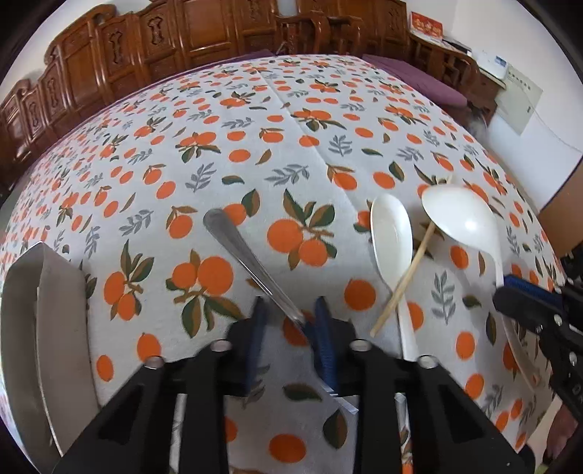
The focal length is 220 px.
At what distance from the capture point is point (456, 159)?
20.9 centimetres

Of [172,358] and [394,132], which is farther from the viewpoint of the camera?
[394,132]

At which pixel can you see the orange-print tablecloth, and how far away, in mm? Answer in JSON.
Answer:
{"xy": [291, 146], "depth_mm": 203}

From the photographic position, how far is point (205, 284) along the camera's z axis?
0.450 feet

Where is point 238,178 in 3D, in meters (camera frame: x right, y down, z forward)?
(-0.045, -0.060, 0.182)

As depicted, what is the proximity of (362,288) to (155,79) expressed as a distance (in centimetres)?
125.1

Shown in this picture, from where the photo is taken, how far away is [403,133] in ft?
0.738

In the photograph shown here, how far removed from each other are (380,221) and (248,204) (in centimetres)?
9.7

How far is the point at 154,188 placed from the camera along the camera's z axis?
7.13 inches

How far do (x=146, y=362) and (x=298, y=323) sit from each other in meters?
0.084

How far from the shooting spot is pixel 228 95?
276mm

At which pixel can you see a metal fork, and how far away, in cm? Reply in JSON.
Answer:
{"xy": [241, 247], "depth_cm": 15.0}

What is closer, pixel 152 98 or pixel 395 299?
pixel 395 299

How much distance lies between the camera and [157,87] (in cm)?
35.2

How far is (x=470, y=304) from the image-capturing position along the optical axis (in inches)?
4.96

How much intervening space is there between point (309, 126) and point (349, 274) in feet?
0.568

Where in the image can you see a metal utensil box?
[22,309]

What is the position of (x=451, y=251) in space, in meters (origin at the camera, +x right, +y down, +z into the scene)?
(0.129, 0.003, 0.147)

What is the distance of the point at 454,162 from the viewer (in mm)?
205

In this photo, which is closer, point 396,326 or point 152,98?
point 396,326
